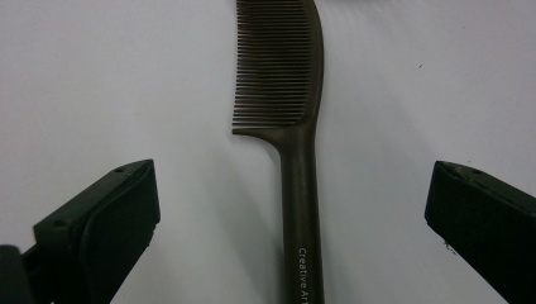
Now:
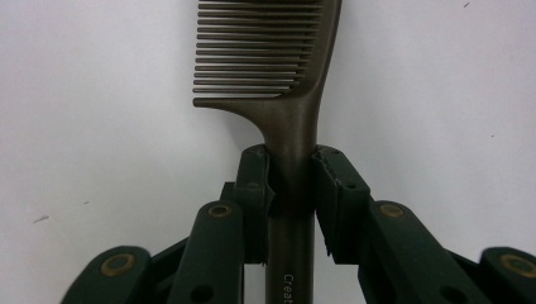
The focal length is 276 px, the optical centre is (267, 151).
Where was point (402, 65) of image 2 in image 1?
[379, 110]
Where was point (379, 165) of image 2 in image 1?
[374, 190]
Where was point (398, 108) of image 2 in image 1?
[382, 142]
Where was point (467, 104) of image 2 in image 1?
[439, 136]
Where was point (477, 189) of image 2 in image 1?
hidden
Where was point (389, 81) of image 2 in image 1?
[371, 122]
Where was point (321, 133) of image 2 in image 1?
[321, 166]
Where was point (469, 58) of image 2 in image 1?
[432, 102]
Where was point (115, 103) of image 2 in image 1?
[159, 150]
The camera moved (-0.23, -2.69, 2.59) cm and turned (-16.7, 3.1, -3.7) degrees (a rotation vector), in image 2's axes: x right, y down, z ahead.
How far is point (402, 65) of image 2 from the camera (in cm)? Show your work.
Same point in image 1: (379, 110)
Lens distortion: small
Without the rotation = (379, 110) rotated by (16.7, -3.1, 3.7) degrees = (376, 31)
Parallax in y = 31 - 65 = -34 px
Pixels from centre = 31 - 151 = -120 px
Depth = (focal length * move down - pixels from centre * move ahead) / parallax = (276 * (-2.69) - (-120) * 2.59) / (-34) = (-742.44 - (-310.8)) / (-34) = -431.64 / (-34) = 12.7 cm
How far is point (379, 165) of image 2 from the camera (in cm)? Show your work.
Same point in image 1: (374, 190)
Lens distortion: small
Without the rotation = (374, 190) rotated by (16.7, -3.1, 3.7) degrees = (357, 115)
Parallax in y = 115 - 165 = -50 px
Pixels from centre = 115 - 151 = -36 px
Depth = (focal length * move down - pixels from centre * move ahead) / parallax = (276 * (-2.69) - (-36) * 2.59) / (-50) = (-742.44 - (-93.24)) / (-50) = -649.2 / (-50) = 13.0 cm
